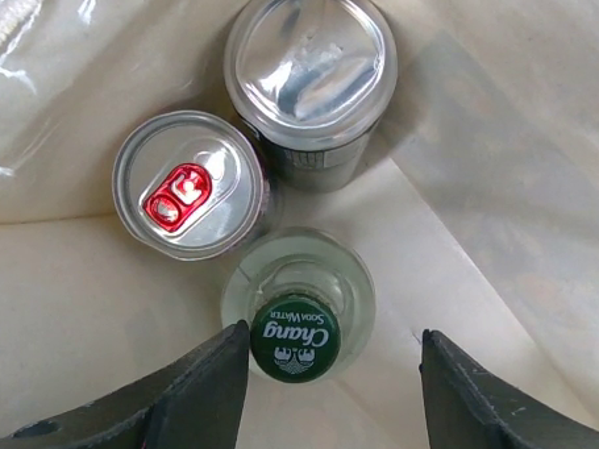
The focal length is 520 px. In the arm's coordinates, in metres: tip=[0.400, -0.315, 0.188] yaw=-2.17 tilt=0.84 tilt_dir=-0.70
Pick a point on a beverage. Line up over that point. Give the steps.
Beverage: at (311, 55)
Where the gripper would land: (333, 336)
Gap right in the picture ≈ -0.007 m
Gap up in the picture ≈ 0.088 m
Picture right, in the arm's axes = (cos(yaw), sin(yaw)) = (cos(-2.17), sin(-2.17)) = (-0.564, -0.826)
Picture up, in the arm's axes = (-sin(yaw), cos(yaw)) = (0.826, -0.564)
Move = gap right · picture right + gap up · picture up = -0.007 · (-0.564, -0.826) + 0.088 · (0.826, -0.564) = (0.077, -0.044) m
New position = tip + move = (0.400, -0.315) + (0.077, -0.044) = (0.477, -0.359) m
Length of the move = √(0.077² + (-0.044)²) = 0.089 m
Already lined up (within 0.02 m)? 0.089 ≥ 0.02, so no
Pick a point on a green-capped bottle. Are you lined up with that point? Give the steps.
Green-capped bottle: at (302, 290)
Where the gripper would land: (333, 336)
Gap right in the picture ≈ -0.009 m
Gap up in the picture ≈ 0.013 m
Picture right, in the arm's axes = (cos(yaw), sin(yaw)) = (cos(-2.17), sin(-2.17)) = (-0.564, -0.826)
Picture up, in the arm's axes = (-sin(yaw), cos(yaw)) = (0.826, -0.564)
Move = gap right · picture right + gap up · picture up = -0.009 · (-0.564, -0.826) + 0.013 · (0.826, -0.564) = (0.016, 0.000) m
New position = tip + move = (0.400, -0.315) + (0.016, 0.000) = (0.416, -0.315) m
Length of the move = √(0.016² + 0.000²) = 0.016 m
Lined up (within 0.02 m)? 0.016 < 0.02, so yes
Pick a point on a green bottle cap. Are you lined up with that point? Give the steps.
Green bottle cap: at (296, 339)
Where the gripper would land: (333, 336)
Gap right in the picture ≈ -0.011 m
Gap up in the picture ≈ 0.000 m
Picture right, in the arm's axes = (cos(yaw), sin(yaw)) = (cos(-2.17), sin(-2.17)) = (-0.564, -0.826)
Picture up, in the arm's axes = (-sin(yaw), cos(yaw)) = (0.826, -0.564)
Move = gap right · picture right + gap up · picture up = -0.011 · (-0.564, -0.826) + 0.000 · (0.826, -0.564) = (0.006, 0.009) m
New position = tip + move = (0.400, -0.315) + (0.006, 0.009) = (0.406, -0.306) m
Length of the move = √(0.006² + 0.009²) = 0.011 m
Lined up (within 0.02 m)? 0.011 < 0.02, so yes
